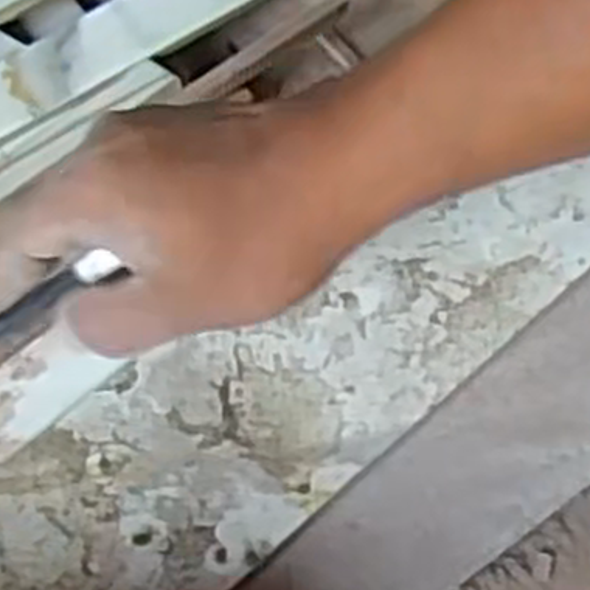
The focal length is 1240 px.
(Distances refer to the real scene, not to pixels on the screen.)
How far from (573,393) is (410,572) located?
101 mm

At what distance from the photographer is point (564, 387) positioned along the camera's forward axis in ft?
1.670

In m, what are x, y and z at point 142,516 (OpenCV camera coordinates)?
(-0.056, 0.081, 0.452)

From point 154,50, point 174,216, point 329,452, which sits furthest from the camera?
point 154,50

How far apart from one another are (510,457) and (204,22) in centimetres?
24.8

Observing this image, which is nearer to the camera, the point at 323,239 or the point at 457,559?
the point at 323,239

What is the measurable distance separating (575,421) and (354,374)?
92mm

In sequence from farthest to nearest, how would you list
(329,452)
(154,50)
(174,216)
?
1. (154,50)
2. (329,452)
3. (174,216)

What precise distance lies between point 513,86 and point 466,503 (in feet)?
0.624

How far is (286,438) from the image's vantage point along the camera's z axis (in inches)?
18.54

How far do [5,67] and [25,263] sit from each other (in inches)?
7.09

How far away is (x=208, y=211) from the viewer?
0.376 metres

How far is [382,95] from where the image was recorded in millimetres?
369

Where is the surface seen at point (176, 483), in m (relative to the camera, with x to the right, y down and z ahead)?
(-0.044, 0.070, 0.459)

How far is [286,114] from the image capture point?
39.2 centimetres

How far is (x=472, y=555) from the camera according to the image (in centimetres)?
47.9

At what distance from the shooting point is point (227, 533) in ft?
1.490

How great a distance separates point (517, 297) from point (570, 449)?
0.206 ft

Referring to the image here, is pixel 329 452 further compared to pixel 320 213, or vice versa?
pixel 329 452

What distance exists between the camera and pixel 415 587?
0.471 m

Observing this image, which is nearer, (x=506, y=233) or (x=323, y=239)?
(x=323, y=239)

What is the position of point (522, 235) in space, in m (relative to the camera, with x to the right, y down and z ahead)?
(0.092, -0.025, 0.514)

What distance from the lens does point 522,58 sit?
13.93 inches
